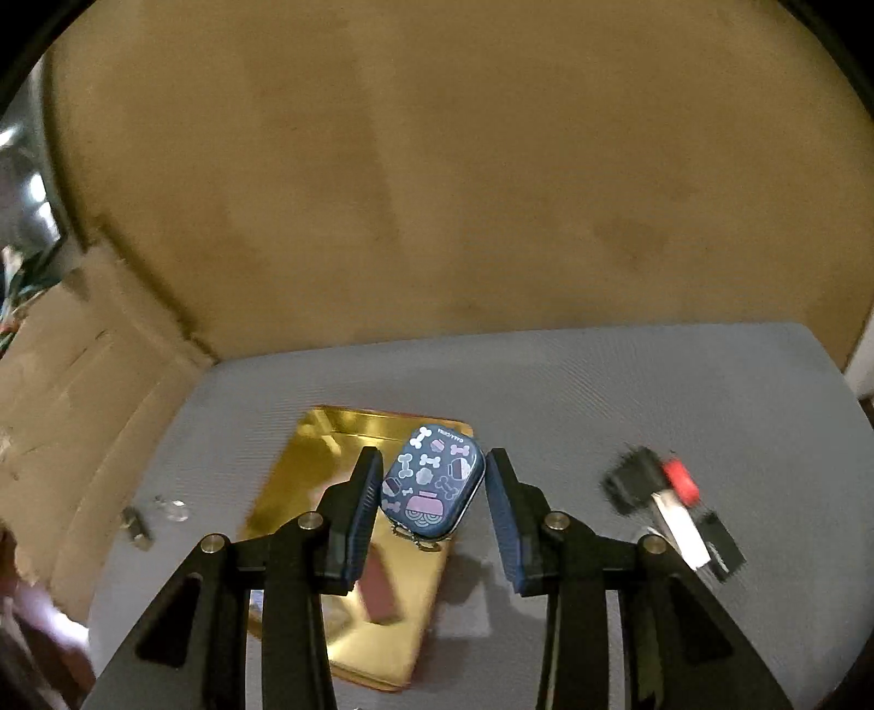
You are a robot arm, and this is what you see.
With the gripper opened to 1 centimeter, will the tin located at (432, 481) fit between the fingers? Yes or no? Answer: No
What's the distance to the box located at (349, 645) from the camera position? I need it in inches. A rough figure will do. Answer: 8 inches
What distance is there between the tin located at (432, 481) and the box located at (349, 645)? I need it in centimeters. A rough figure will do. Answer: 22 centimeters
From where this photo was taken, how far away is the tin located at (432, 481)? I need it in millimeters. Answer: 111 millimeters
